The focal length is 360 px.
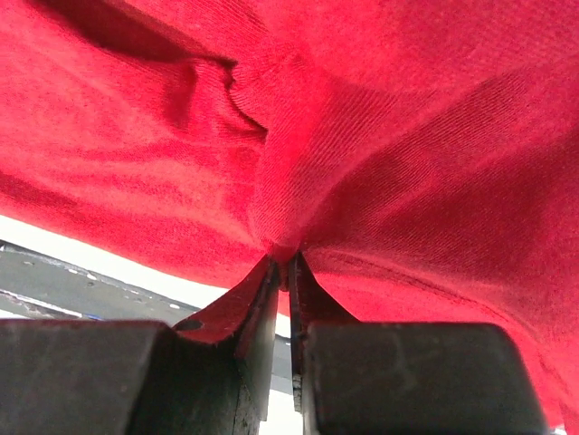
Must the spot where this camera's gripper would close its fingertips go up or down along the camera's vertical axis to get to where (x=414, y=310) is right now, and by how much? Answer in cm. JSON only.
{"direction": "down", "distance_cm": 2.6}

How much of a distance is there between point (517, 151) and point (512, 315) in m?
0.09

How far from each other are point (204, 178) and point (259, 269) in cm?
3.7

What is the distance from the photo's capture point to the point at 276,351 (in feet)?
0.82

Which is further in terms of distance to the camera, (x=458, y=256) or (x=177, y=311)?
(x=177, y=311)

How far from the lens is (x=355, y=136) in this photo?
3.62 inches

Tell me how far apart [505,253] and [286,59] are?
102 millimetres

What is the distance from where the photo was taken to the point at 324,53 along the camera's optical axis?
0.08m

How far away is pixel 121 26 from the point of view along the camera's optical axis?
0.305 ft

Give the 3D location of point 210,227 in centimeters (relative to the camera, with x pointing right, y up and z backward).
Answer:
(-3.5, -0.5, -14.3)

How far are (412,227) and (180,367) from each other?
9.5 cm

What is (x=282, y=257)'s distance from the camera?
0.14 meters

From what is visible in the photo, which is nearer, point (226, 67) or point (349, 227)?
point (226, 67)

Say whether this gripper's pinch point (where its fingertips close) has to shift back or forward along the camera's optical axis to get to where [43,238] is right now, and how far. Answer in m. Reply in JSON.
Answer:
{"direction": "forward", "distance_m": 0.041}

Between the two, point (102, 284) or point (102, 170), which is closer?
point (102, 170)

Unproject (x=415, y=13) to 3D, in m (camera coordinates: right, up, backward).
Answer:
(0.024, 0.040, -0.070)

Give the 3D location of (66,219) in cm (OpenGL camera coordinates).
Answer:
(-9.7, -0.2, -14.8)

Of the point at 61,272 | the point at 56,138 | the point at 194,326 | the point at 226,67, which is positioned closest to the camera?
the point at 194,326

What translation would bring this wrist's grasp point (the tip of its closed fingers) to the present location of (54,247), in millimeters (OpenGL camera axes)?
(-130, 1, -47)

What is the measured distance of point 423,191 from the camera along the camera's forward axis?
109 millimetres

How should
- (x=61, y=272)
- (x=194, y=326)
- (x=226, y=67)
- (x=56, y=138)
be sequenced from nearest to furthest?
(x=194, y=326), (x=226, y=67), (x=56, y=138), (x=61, y=272)

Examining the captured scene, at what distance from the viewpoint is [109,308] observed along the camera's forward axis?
24.4cm

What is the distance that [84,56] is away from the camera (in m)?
0.10

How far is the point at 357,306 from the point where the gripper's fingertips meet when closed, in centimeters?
4.9

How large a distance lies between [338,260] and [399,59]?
8.4cm

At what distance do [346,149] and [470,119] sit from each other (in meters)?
0.03

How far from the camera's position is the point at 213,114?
0.343ft
